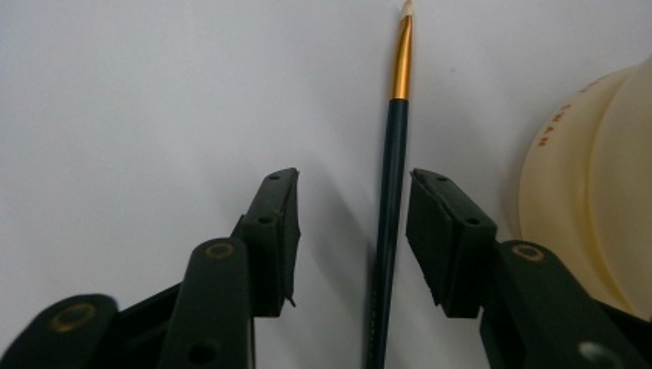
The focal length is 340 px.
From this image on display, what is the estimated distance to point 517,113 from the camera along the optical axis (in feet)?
0.460

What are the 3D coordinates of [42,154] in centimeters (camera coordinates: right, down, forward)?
(-11.5, -1.2, 13.5)

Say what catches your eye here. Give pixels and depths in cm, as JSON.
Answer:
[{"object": "cream ribbed cup", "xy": [600, 191], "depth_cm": 8.3}, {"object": "thin brush", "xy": [392, 191], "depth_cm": 12.9}]

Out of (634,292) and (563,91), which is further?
(563,91)

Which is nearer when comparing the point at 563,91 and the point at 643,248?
the point at 643,248

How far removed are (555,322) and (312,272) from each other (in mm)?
89

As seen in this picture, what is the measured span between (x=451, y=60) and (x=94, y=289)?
0.172m

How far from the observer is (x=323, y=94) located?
0.140 meters

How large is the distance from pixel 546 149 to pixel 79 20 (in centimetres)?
19.1

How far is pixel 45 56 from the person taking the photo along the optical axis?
0.140 m

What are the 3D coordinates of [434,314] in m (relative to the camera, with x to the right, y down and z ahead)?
(0.042, 0.050, 0.127)

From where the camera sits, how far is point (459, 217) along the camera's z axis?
7.4 centimetres

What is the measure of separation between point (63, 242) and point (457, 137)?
0.536ft

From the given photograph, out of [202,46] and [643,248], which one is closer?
[643,248]

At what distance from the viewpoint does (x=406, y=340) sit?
0.126 metres

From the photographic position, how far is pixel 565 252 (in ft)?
0.328

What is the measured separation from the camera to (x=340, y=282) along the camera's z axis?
0.129 meters

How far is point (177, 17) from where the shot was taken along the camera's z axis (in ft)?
0.470
